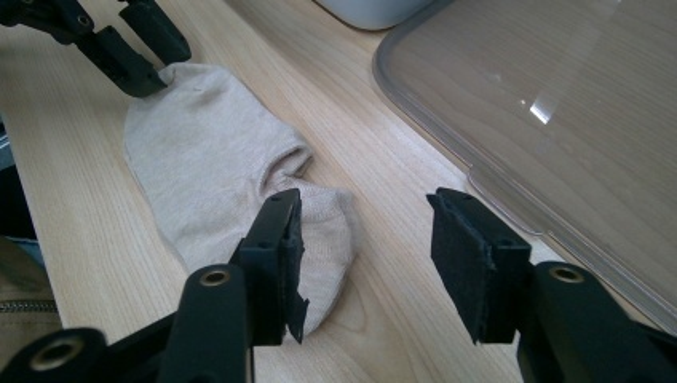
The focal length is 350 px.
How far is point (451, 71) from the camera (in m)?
0.20
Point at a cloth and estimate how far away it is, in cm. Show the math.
Pixel: (217, 155)
Opposite edges: (184, 260), (298, 132)
Size in the image = √((298 − 184)² + (260 − 132)²) = 171 px
Actual size ≈ 9.0 cm
Distance = focal length × actual size / size in the image = 350 × 9.0 / 171 = 18.4 cm
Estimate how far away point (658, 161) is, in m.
0.16
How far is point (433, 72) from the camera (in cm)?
20.1
